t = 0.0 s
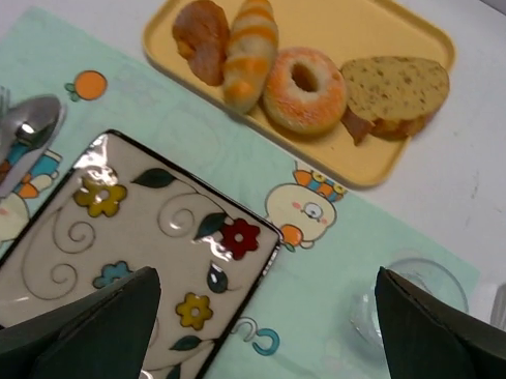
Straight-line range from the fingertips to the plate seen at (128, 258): 10.8 in.
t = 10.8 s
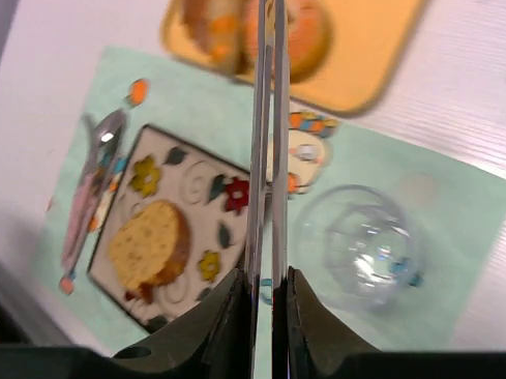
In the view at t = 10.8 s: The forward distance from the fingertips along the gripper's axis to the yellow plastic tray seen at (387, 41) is 10.9 in.
